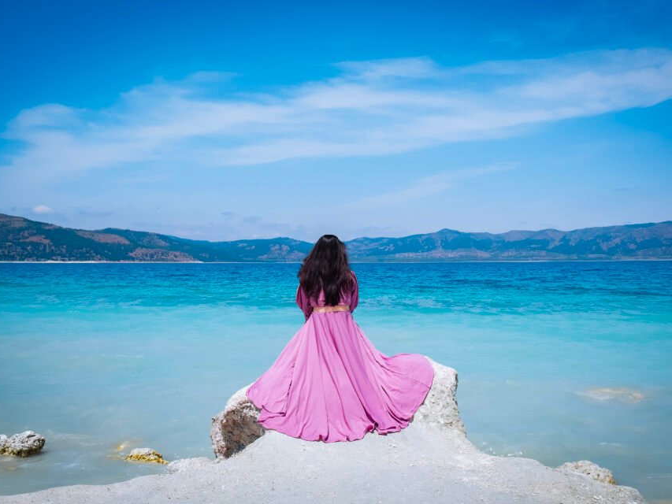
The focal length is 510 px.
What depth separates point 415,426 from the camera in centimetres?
515

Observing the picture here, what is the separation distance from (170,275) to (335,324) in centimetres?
6603

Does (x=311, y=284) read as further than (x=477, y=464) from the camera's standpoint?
Yes

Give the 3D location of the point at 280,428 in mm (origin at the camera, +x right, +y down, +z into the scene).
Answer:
(-529, 1680, 4821)

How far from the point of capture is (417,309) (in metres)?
24.3

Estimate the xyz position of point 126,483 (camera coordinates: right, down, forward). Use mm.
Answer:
(-1730, 1912, 4220)

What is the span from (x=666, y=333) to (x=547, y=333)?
3.89 metres

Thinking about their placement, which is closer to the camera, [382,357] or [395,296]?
[382,357]

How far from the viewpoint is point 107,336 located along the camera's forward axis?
1645cm

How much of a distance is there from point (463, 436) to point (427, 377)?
0.69 metres

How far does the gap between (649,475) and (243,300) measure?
25262 millimetres

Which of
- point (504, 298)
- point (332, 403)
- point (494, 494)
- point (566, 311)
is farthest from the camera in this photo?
point (504, 298)

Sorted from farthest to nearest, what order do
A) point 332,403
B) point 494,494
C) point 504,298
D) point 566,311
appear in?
point 504,298 > point 566,311 > point 332,403 > point 494,494

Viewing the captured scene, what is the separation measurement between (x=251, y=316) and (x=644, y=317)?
16.4 metres

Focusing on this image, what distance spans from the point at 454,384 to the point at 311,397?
1643mm

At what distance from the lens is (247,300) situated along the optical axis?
29.6 metres

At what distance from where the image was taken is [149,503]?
12.2 ft

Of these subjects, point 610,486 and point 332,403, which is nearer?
point 610,486

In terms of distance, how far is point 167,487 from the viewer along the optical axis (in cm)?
401

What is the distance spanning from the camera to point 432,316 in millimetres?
21761

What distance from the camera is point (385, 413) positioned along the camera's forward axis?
5.05 metres

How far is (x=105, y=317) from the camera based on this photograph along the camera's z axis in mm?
21270

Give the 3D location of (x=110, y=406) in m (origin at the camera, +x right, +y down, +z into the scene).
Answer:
(-3.86, 2.66, 8.77)
